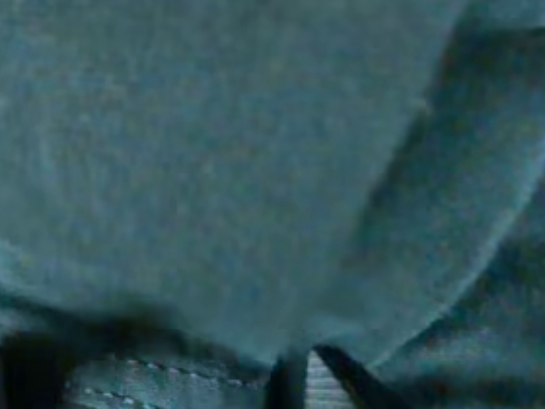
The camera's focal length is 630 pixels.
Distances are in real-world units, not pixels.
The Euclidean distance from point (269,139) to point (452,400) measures 5.4 cm.
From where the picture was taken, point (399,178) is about 9.7 cm away.
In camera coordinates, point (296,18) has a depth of 8.5 cm.
